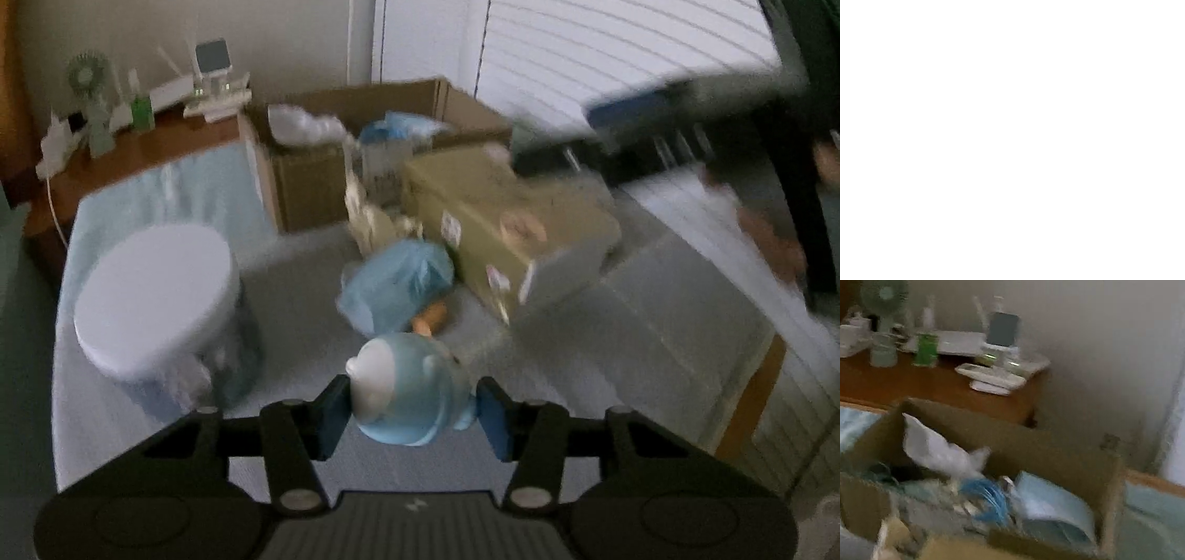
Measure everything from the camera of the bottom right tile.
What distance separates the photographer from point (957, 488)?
12.45 inches

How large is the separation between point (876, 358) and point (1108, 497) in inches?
24.47

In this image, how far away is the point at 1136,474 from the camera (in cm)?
46.1

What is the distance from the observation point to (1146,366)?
91.8cm

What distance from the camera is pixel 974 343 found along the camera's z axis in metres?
0.889

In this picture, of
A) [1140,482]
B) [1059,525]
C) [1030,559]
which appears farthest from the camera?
[1140,482]

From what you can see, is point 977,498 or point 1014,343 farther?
point 1014,343

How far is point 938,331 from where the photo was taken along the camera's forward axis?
37.20 inches

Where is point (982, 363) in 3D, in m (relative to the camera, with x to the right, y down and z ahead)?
(-0.066, -0.127, 0.863)

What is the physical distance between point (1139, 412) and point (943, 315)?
55.5 centimetres

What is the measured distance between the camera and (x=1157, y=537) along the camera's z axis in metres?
0.356

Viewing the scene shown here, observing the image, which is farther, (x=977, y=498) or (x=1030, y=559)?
(x=977, y=498)

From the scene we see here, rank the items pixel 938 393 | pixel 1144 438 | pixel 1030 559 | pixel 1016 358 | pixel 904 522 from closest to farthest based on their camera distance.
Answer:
pixel 1030 559 < pixel 904 522 < pixel 938 393 < pixel 1016 358 < pixel 1144 438

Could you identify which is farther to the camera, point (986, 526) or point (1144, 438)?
point (1144, 438)

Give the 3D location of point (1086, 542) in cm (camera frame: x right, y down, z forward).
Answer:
(6.2, 9.7, 30.2)

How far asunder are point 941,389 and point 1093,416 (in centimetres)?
44.3

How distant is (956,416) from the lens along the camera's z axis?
37.9 cm

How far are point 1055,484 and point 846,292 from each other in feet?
2.664

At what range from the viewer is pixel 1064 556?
0.242 meters

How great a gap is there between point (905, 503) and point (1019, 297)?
0.758 meters

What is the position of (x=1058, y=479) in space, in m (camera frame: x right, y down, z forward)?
(0.044, 0.056, 0.371)

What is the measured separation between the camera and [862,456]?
314 millimetres

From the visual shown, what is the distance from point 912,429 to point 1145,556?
246 mm
